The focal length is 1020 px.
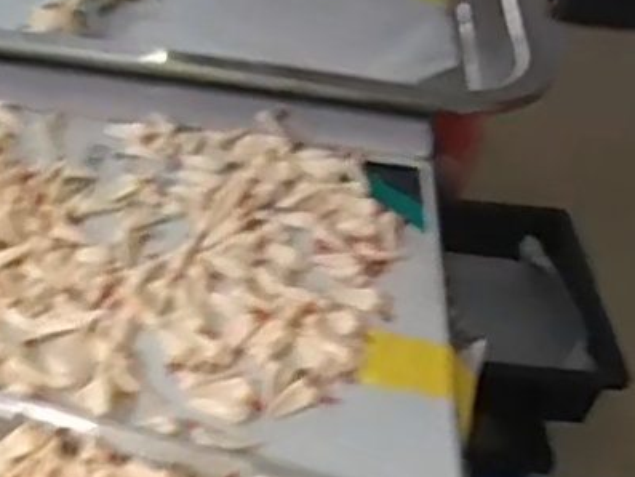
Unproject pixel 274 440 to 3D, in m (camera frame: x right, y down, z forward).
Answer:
(-0.011, 0.051, 0.257)

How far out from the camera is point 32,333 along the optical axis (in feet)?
0.881

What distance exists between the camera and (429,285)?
311 millimetres

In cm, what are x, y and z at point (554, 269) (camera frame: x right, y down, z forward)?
(29.7, 4.0, 133.4)

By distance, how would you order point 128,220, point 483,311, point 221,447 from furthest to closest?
1. point 483,311
2. point 128,220
3. point 221,447

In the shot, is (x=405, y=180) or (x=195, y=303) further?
(x=405, y=180)

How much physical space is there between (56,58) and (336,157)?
10.4cm

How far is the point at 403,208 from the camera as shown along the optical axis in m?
0.340

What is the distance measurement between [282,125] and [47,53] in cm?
8.6

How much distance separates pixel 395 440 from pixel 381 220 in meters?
0.084

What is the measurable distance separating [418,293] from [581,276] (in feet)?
3.208

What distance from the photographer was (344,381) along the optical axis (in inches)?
10.83

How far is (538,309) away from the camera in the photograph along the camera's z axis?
52.10 inches

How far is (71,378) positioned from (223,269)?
0.203 feet

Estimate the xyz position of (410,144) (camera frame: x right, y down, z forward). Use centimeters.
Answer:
(3.2, -3.3, 36.7)

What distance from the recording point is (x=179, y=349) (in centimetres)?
27.1

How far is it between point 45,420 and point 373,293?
0.105m

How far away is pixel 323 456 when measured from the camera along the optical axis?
25.6 centimetres

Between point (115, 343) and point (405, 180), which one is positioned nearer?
point (115, 343)

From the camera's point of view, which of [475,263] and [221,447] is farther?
[475,263]

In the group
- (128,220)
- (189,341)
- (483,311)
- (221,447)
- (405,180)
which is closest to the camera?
(221,447)

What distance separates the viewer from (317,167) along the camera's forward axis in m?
0.344

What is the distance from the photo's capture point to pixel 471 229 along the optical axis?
1.350m
